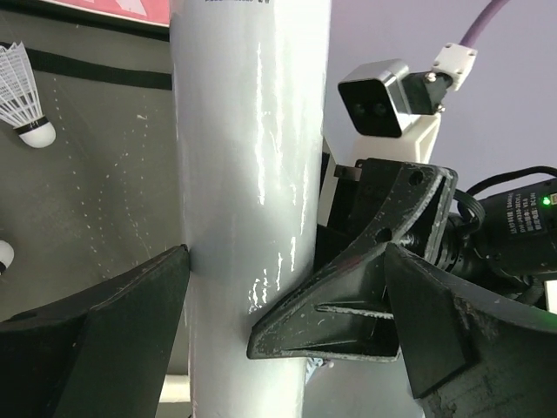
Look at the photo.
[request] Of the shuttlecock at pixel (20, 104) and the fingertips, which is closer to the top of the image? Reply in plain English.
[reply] The shuttlecock at pixel (20, 104) is closer to the top edge than the fingertips.
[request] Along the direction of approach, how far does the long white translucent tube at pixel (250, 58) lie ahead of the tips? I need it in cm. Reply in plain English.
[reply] The approach depth from the fingertips to the long white translucent tube at pixel (250, 58) is about 3.6 cm.
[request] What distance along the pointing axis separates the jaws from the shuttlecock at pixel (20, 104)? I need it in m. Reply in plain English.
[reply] In the gripper's forward direction, the gap from the tips to the shuttlecock at pixel (20, 104) measures 0.158 m.
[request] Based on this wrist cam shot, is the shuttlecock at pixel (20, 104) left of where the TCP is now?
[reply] yes
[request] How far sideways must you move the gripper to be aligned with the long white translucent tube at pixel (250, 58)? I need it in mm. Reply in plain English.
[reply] Lining my fingers up with the long white translucent tube at pixel (250, 58) takes a sideways move of 13 mm to the left.
